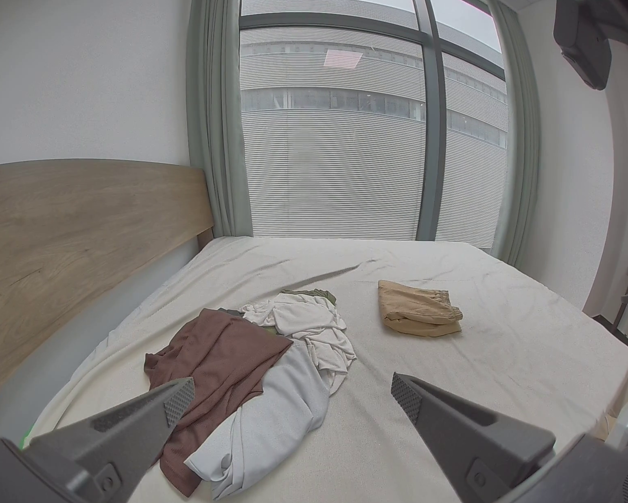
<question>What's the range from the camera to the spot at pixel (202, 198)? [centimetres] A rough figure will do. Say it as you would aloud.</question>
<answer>One hundred eighteen centimetres</answer>
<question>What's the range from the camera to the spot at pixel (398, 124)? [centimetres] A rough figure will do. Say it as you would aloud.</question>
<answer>One hundred forty-one centimetres</answer>
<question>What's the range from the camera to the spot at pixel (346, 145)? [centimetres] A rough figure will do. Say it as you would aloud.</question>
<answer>One hundred forty-two centimetres</answer>
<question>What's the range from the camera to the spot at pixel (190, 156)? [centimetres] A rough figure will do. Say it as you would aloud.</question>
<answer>One hundred fifteen centimetres</answer>
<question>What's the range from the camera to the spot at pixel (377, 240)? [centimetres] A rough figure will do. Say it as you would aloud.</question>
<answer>One hundred forty-three centimetres</answer>
